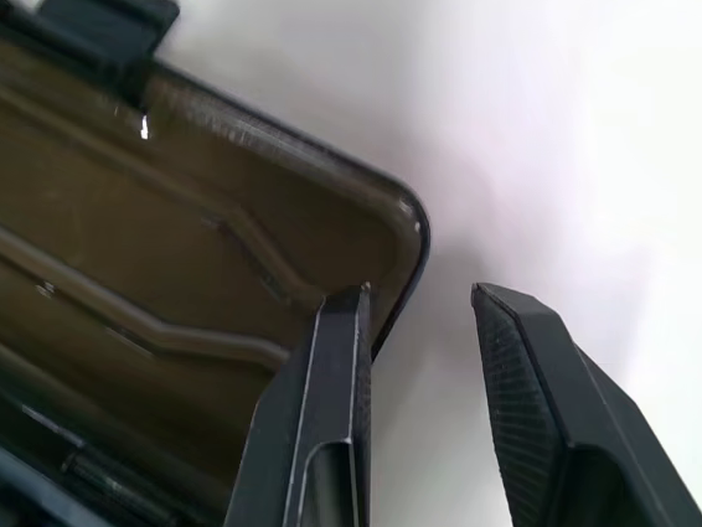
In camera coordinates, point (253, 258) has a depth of 10cm.
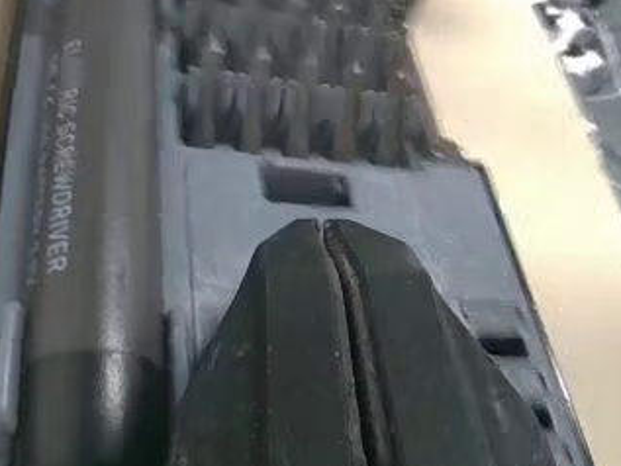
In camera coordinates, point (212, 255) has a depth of 11cm.
